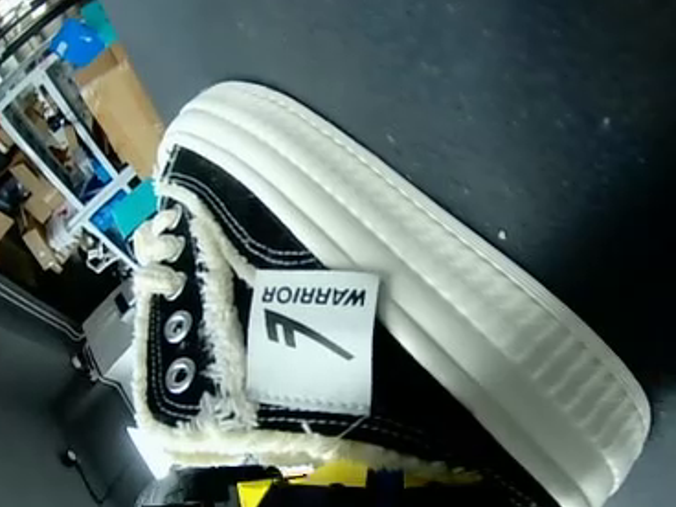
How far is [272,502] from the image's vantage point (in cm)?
6.8

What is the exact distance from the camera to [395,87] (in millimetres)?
82

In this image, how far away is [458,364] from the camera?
0.275 ft

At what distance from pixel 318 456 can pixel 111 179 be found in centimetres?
276.7

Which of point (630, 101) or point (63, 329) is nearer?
point (630, 101)

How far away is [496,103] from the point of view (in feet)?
0.20

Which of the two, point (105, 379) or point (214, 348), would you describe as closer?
point (214, 348)

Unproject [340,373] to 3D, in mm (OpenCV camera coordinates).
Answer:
(0, 29, 91)

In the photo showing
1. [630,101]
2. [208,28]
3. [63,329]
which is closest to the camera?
[630,101]

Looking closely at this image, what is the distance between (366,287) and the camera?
0.315 feet

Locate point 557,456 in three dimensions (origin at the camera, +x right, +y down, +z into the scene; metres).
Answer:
(0.051, 0.047, 0.071)

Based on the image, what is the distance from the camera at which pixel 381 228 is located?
10.3 cm

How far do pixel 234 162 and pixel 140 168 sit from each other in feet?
3.06

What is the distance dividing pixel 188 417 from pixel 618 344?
113mm

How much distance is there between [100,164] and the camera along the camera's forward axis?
85.81 inches

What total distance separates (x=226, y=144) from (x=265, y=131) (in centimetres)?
1.6

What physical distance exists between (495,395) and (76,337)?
3.69 meters

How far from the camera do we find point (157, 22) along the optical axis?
19.8 cm

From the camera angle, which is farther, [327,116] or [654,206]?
[327,116]

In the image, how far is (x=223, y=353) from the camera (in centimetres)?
10.4

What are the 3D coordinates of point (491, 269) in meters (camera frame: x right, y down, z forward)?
(0.038, 0.003, 0.092)

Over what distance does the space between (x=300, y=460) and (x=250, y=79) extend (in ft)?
0.46

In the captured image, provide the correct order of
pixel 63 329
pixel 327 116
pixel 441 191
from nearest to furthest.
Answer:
1. pixel 441 191
2. pixel 327 116
3. pixel 63 329
